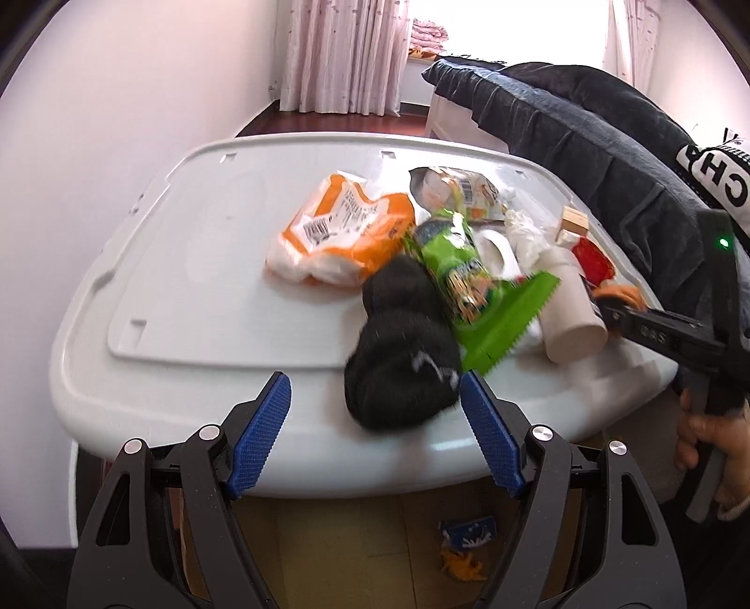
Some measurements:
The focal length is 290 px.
Find the true width of the rolled black knitted sock at 399,356. Reply in plain English. -> I'd estimate 48 mm.
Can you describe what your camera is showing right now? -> A gripper with blue pads is in front of a white table holding a dark knitted bundle, snack packages and other small items, with a hand holding another device at the right and a bed and curtained window behind.
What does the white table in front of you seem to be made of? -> Smooth molded plastic
Which of the crumpled green foil snack bag at 464,276 or the rolled black knitted sock at 399,356 is the shorter distance from the camera? Reply in plain English. -> The rolled black knitted sock, it seems.
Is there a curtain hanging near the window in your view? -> Yes, there is.
